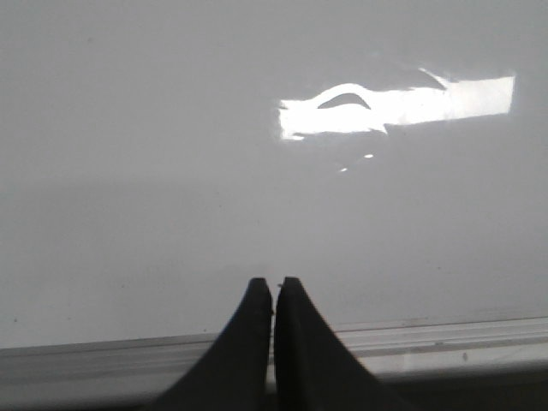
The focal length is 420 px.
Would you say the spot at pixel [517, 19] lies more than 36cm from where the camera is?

nope

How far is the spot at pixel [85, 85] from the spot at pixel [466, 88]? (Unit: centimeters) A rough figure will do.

around 15cm

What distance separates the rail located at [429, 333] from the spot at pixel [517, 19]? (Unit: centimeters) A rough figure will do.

around 14cm

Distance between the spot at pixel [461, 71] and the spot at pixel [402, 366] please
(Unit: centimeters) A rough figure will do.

around 12cm

